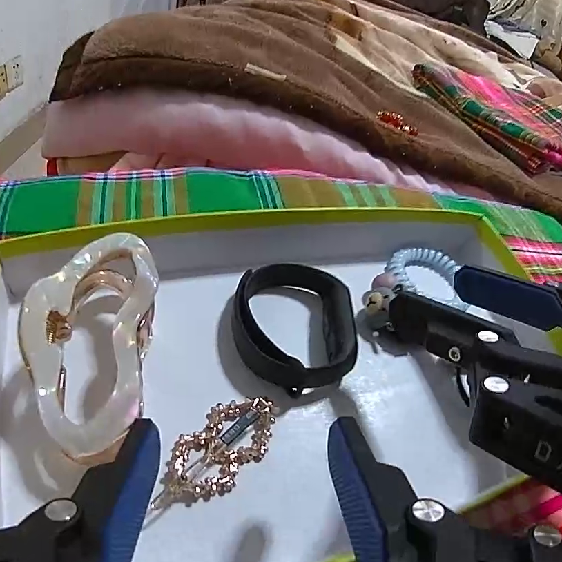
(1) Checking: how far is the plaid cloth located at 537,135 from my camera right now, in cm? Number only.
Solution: 45.6
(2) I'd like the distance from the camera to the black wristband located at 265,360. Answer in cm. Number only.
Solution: 16.9
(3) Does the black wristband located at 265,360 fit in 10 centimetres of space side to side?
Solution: yes
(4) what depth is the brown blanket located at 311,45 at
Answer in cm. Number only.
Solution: 46.9
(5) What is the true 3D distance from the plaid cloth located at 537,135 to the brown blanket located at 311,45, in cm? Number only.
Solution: 34.6
